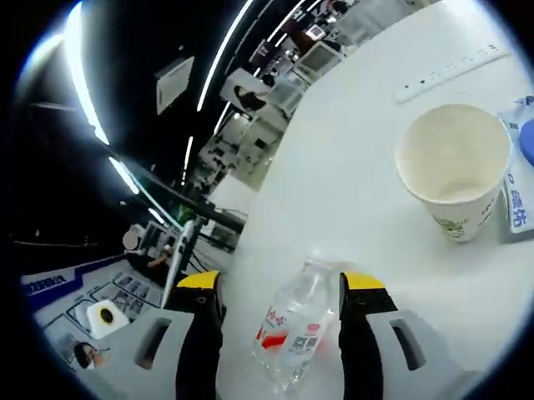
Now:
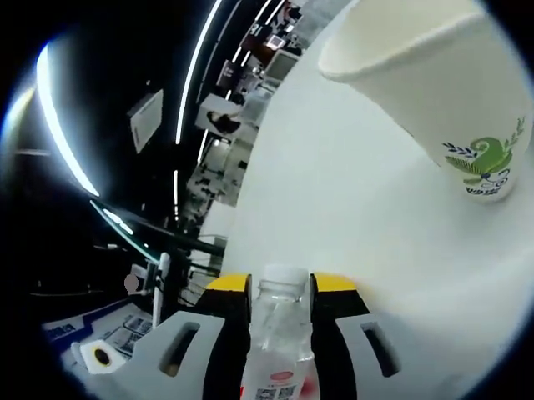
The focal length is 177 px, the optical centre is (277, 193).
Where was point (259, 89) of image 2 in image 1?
[290, 73]
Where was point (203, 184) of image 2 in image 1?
[216, 154]
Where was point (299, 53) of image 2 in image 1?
[337, 49]
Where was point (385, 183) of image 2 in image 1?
[401, 207]
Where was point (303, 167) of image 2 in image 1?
[338, 173]
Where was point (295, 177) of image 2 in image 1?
[330, 178]
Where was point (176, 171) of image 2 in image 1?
[191, 137]
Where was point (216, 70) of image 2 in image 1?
[251, 46]
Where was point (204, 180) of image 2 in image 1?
[217, 150]
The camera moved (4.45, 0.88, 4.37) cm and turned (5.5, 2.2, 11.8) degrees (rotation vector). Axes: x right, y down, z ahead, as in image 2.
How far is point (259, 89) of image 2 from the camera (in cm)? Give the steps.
Same point in image 1: (290, 73)
Lens distortion: too large to triangulate
Estimated depth ≈ 288.6 cm
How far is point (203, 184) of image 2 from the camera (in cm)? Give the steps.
Same point in image 1: (216, 154)
Lens distortion: small
Without the rotation = (216, 154) rotated by (-5.5, -2.2, -11.8) degrees = (204, 185)
Parallax in x = 204 - 203 = 1 px, too small to triangulate
Estimated depth ≈ 490.5 cm
